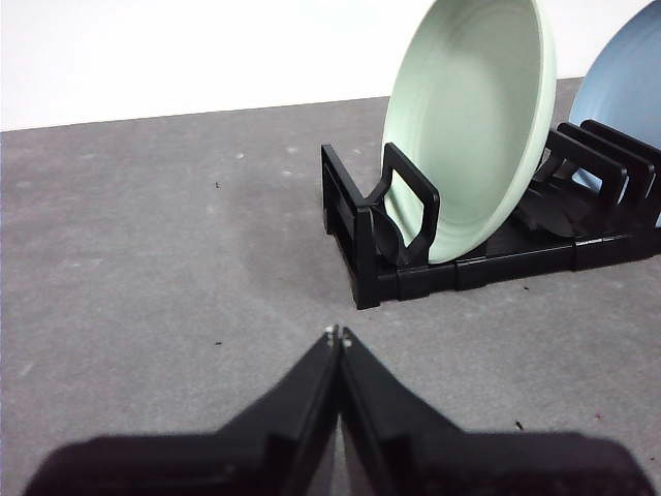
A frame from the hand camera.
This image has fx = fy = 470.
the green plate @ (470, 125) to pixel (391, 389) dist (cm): 28.3
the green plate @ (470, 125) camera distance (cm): 33.8
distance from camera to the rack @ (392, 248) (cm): 34.5
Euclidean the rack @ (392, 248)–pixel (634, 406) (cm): 17.3
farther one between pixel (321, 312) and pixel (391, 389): pixel (321, 312)
